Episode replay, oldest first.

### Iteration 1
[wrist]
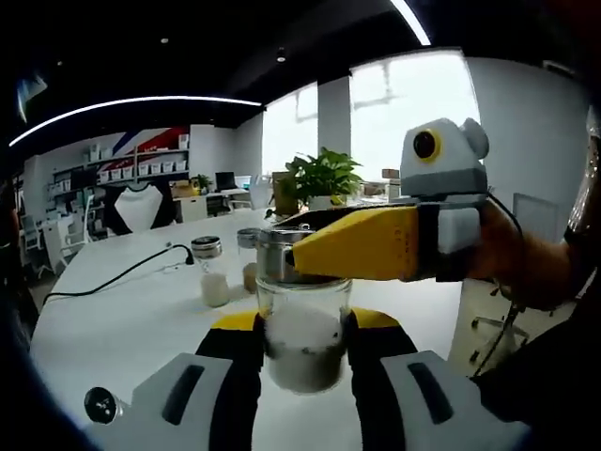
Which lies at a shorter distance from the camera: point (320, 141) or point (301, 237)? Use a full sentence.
Of point (320, 141) and point (301, 237), the lower depth value goes to point (301, 237).
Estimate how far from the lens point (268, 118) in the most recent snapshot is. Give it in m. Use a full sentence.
The camera is separated from point (268, 118) in the most recent snapshot by 3.84 meters.

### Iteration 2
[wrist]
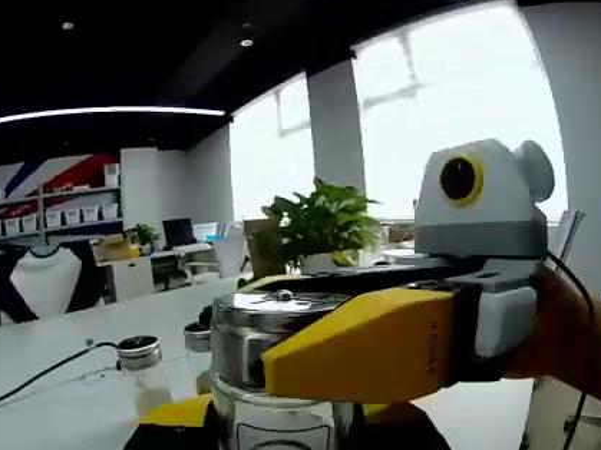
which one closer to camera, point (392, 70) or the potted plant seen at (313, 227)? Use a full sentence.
Point (392, 70) and the potted plant seen at (313, 227) differ in depth, and the closer of them is the potted plant seen at (313, 227).

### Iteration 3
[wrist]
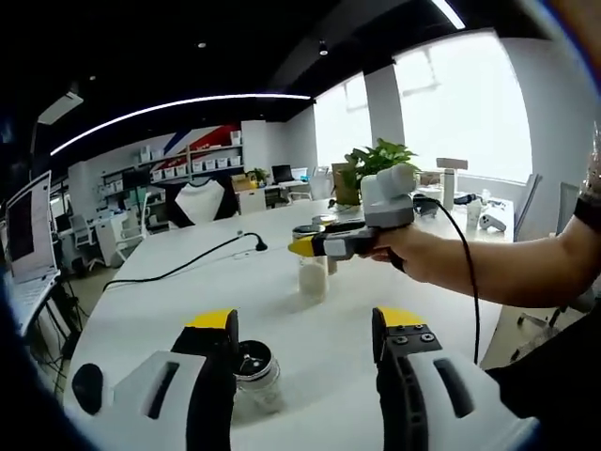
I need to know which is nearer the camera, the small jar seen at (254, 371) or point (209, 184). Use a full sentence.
Weighing the small jar seen at (254, 371) against point (209, 184) for camera distance, the nearer is the small jar seen at (254, 371).

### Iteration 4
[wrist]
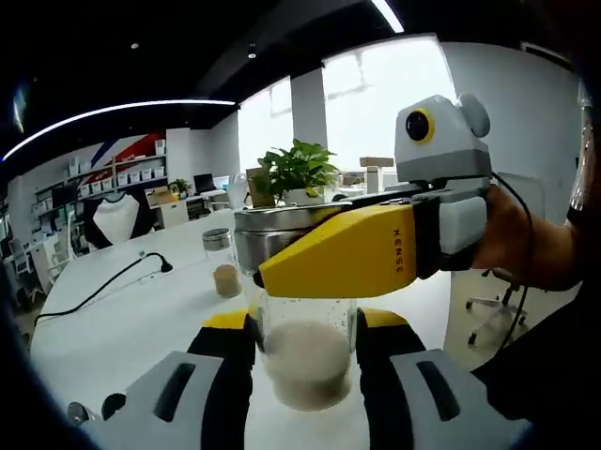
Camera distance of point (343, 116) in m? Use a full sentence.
Point (343, 116) lies at roughly 2.33 meters from the camera.
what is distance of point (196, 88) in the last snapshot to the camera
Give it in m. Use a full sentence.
The z-distance from the camera to point (196, 88) in the last snapshot is 2.65 meters.

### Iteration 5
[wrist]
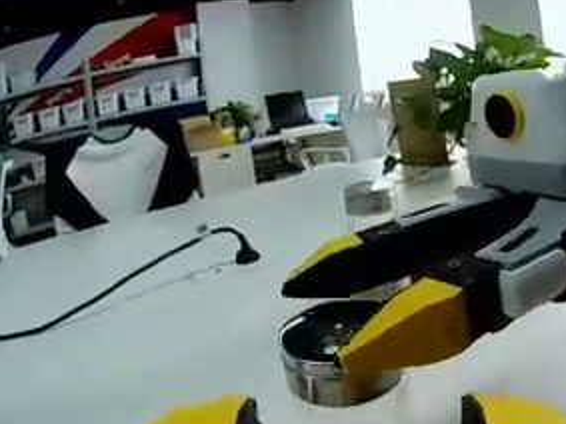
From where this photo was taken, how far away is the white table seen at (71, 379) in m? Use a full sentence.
The camera depth at the white table seen at (71, 379) is 0.38 meters.

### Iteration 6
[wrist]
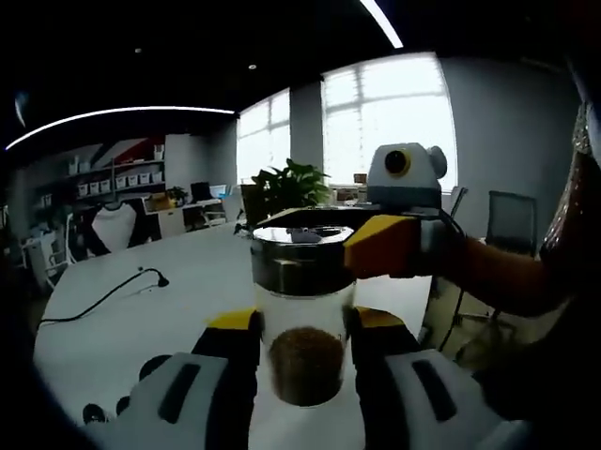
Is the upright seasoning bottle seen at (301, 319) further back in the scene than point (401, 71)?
No
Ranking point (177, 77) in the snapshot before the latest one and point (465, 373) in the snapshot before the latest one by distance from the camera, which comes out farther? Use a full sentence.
Of point (177, 77) in the snapshot before the latest one and point (465, 373) in the snapshot before the latest one, the more remote from the camera is point (177, 77) in the snapshot before the latest one.
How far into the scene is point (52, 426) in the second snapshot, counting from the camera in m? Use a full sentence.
Point (52, 426) in the second snapshot appears at a camera distance of 0.24 meters.
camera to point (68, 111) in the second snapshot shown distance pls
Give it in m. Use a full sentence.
Point (68, 111) in the second snapshot shown sits 2.52 meters from the camera.
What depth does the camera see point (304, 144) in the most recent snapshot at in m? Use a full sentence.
Point (304, 144) in the most recent snapshot has a depth from the camera of 2.77 meters.
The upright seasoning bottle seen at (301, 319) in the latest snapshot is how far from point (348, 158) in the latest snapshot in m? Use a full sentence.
In the real scene, point (348, 158) in the latest snapshot and the upright seasoning bottle seen at (301, 319) in the latest snapshot are separated by 2.60 meters, point to point.
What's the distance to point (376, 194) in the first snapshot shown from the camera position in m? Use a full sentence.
The camera is separated from point (376, 194) in the first snapshot shown by 1.86 meters.
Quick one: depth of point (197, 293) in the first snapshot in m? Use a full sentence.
The range from the camera to point (197, 293) in the first snapshot is 0.35 meters.
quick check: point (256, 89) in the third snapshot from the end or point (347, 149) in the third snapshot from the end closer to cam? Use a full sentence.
In the depth comparison of point (256, 89) in the third snapshot from the end and point (347, 149) in the third snapshot from the end, the closer one is point (347, 149) in the third snapshot from the end.
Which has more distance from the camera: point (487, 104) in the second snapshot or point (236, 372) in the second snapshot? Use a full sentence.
Of point (236, 372) in the second snapshot and point (487, 104) in the second snapshot, the one farther from the camera is point (487, 104) in the second snapshot.
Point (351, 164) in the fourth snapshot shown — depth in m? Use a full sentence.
The range from the camera to point (351, 164) in the fourth snapshot shown is 2.45 meters.
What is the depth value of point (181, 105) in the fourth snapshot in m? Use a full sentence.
In camera coordinates, point (181, 105) in the fourth snapshot has a depth of 3.23 meters.
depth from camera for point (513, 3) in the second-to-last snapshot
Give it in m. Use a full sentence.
The depth of point (513, 3) in the second-to-last snapshot is 2.24 meters.
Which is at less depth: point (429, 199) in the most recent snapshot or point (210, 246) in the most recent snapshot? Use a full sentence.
Out of point (429, 199) in the most recent snapshot and point (210, 246) in the most recent snapshot, closest to the camera is point (429, 199) in the most recent snapshot.
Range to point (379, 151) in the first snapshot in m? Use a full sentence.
Seen from the camera, point (379, 151) in the first snapshot lies at a depth of 2.31 meters.
